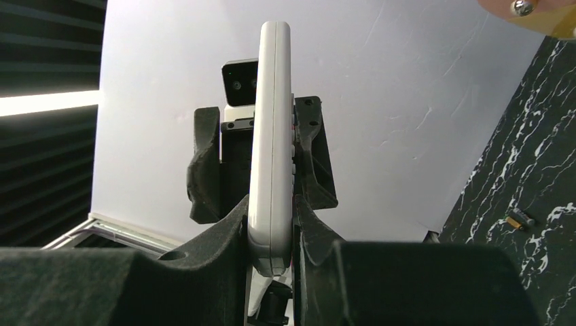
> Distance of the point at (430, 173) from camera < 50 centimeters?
no
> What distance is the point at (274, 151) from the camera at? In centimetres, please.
12.0 centimeters
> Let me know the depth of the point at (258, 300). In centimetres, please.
51.4 centimeters
